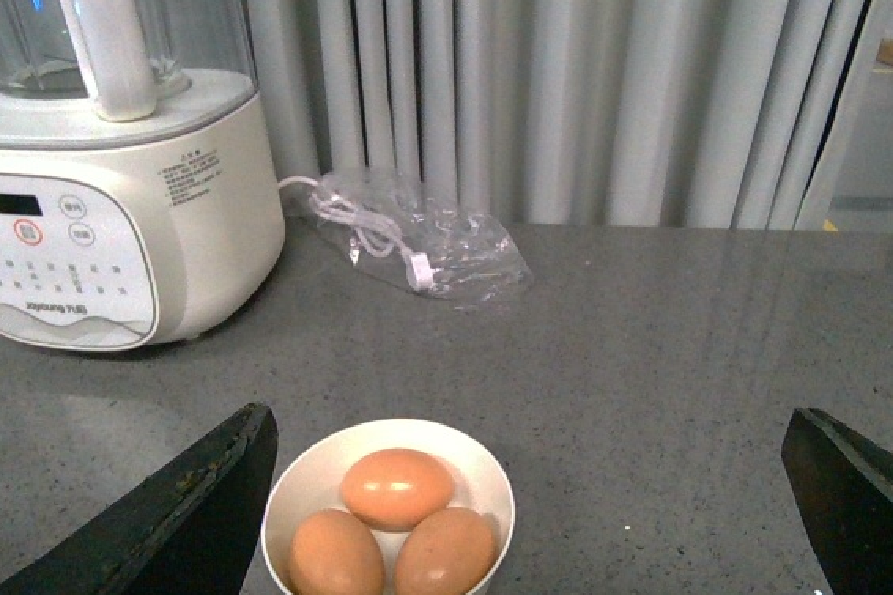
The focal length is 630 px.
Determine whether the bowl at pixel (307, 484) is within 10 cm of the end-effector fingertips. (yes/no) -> no
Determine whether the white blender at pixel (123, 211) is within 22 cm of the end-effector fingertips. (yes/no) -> no
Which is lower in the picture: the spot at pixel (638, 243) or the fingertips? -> the fingertips
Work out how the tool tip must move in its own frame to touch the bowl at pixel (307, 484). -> 9.1 cm left, 18.0 cm down and 15.0 cm forward
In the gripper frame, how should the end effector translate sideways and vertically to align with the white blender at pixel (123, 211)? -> 22.4 cm left and 8.6 cm down
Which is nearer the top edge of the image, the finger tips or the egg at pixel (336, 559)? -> the finger tips
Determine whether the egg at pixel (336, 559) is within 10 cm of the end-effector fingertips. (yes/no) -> no
